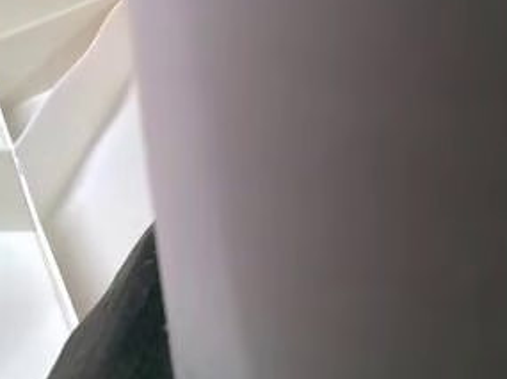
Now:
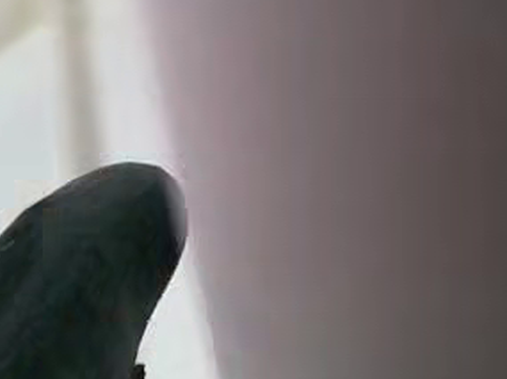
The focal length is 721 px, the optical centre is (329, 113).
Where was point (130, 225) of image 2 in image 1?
on the gripper
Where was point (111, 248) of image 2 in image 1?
on the gripper
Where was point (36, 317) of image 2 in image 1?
on the gripper
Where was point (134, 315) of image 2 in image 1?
on the gripper
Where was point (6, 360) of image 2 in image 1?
on the gripper
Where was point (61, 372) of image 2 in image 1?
on the gripper
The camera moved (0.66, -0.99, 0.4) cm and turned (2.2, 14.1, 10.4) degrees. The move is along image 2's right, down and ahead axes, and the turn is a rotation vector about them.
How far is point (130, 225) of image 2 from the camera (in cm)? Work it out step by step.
Same point in image 1: it moves with the camera, so can't triangulate
Depth by eye ≈ 8.4 cm
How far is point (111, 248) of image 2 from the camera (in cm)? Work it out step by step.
Same point in image 1: it moves with the camera, so can't triangulate
Depth by eye ≈ 7.5 cm
